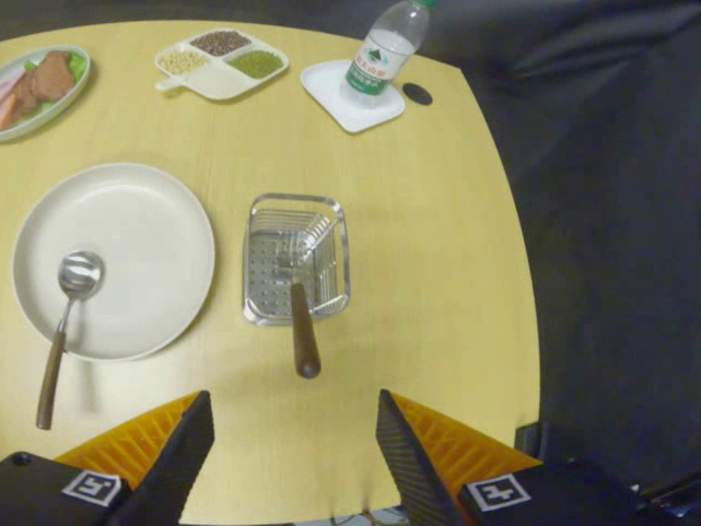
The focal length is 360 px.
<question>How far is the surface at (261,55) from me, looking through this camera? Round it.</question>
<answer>Around 17 inches.</answer>
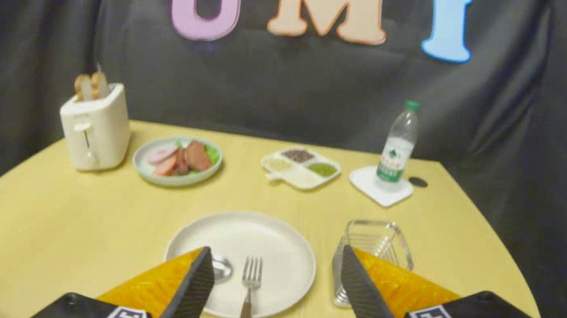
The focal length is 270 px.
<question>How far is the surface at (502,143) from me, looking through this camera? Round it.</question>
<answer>Around 28 inches.</answer>
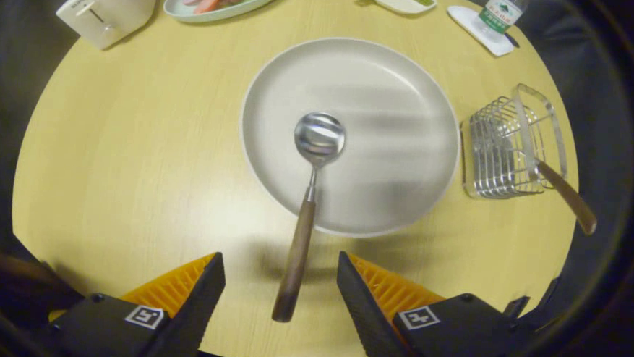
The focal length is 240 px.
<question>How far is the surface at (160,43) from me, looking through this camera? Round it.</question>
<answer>Around 9 inches.</answer>
